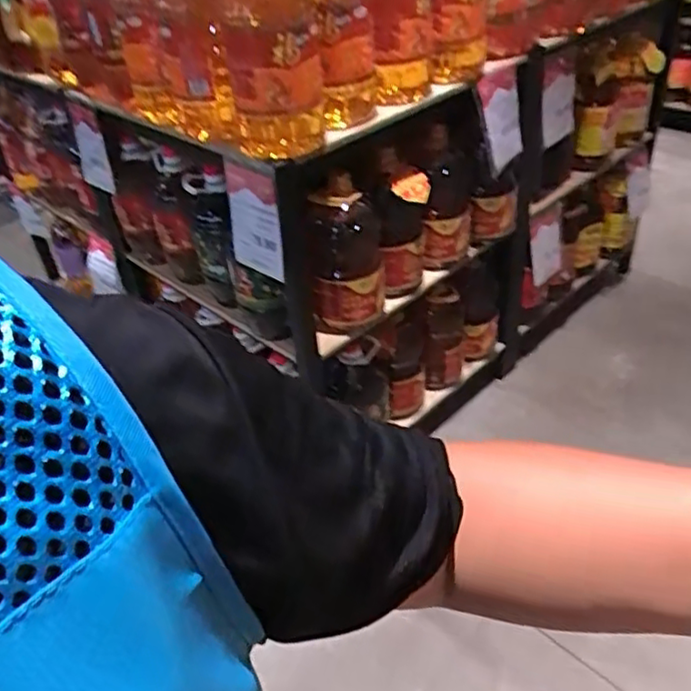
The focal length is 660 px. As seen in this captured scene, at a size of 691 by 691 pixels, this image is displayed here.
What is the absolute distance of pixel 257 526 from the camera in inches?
9.01

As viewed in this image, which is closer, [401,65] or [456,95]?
[401,65]

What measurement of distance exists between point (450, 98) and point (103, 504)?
1.446 meters

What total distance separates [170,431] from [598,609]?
0.720 feet

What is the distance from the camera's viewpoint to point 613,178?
7.819 feet

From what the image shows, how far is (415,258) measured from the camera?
155.5cm

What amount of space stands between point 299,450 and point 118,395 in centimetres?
8.5

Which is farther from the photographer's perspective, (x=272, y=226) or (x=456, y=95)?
(x=456, y=95)

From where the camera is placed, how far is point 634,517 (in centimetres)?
29.4

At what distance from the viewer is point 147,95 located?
1.318 m

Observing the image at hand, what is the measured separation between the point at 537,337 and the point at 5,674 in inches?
95.03

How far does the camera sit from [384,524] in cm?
28.5

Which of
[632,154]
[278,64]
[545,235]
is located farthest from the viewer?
[632,154]

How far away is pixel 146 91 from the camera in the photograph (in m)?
1.308

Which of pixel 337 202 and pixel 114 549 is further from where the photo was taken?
pixel 337 202

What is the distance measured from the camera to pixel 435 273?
1637mm

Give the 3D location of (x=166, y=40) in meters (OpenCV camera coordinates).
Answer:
(-0.318, -0.542, 1.172)

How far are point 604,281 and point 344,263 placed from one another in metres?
1.535

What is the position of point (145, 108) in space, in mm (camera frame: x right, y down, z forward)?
(-407, -483, 1344)

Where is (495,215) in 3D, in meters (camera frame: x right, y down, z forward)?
(0.395, -0.340, 1.727)

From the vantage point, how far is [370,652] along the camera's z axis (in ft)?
4.631

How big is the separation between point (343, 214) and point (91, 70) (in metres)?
0.701

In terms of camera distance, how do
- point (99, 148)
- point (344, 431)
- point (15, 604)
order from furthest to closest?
point (99, 148) > point (344, 431) > point (15, 604)
